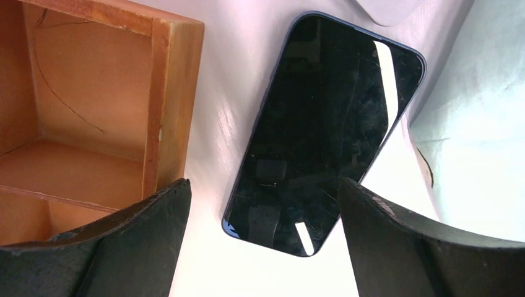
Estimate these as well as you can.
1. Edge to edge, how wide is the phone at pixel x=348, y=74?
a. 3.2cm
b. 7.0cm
b. 7.0cm
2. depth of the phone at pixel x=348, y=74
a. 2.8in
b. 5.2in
b. 5.2in
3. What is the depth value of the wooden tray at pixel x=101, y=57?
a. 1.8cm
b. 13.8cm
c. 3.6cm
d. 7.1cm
b. 13.8cm
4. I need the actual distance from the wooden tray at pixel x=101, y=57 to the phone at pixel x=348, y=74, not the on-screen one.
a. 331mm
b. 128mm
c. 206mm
b. 128mm
